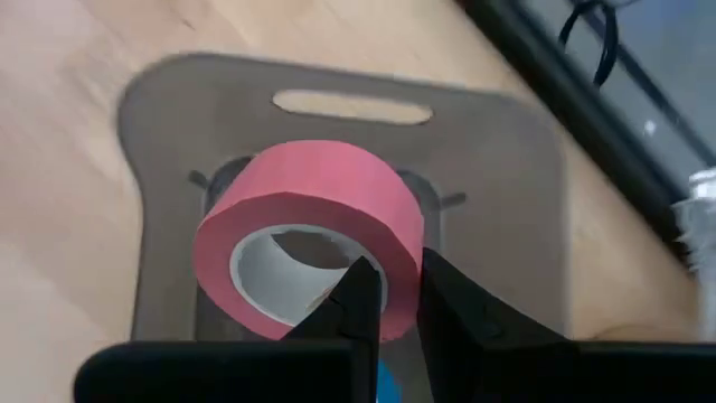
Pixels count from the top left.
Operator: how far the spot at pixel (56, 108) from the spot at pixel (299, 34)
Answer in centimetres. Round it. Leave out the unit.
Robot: 12
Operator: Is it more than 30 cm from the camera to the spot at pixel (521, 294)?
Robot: no
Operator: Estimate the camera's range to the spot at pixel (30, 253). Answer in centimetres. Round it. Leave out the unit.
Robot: 16
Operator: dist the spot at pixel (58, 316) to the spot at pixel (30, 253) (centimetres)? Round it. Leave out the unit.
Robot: 3
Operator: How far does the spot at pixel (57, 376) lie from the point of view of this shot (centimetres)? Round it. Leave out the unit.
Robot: 16
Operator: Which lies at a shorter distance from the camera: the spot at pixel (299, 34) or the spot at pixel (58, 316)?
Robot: spot at pixel (58, 316)
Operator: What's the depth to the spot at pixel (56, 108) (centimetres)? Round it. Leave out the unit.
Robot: 17
